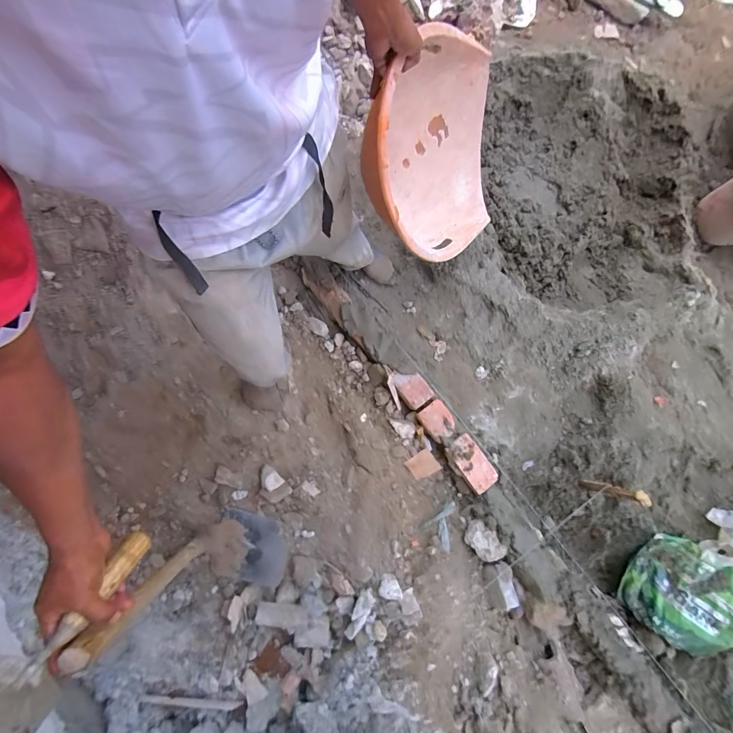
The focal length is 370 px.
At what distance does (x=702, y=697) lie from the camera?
1071mm

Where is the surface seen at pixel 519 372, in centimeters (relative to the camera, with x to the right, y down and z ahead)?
(50.8, 2.0, 121.8)

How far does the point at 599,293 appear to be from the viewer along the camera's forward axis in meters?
1.33

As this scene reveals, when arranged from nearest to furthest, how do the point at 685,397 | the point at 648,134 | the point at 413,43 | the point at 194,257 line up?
the point at 194,257
the point at 413,43
the point at 685,397
the point at 648,134

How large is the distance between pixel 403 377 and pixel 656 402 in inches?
31.15

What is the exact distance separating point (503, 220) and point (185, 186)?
3.859 ft

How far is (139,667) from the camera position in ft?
3.02

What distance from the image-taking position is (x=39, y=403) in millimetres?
354

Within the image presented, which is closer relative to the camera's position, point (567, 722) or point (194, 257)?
point (194, 257)

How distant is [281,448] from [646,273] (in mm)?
1393

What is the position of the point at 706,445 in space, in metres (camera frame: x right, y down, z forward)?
(1.028, 0.240, 1.106)

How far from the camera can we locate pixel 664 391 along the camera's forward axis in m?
1.15

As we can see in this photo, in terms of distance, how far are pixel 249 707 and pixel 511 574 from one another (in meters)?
0.76

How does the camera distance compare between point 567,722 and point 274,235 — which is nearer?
point 274,235

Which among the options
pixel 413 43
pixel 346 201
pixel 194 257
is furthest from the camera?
pixel 346 201

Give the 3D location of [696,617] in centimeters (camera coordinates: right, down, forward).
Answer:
(93.7, 71.3, 103.8)

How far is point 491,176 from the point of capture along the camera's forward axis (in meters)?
1.31

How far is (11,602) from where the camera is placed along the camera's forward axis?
90.4 centimetres

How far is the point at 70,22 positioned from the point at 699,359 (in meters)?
1.60

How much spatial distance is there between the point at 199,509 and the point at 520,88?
189.6 centimetres

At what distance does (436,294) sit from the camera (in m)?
1.28

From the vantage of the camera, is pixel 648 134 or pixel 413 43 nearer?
pixel 413 43

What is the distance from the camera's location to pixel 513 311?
118.7cm
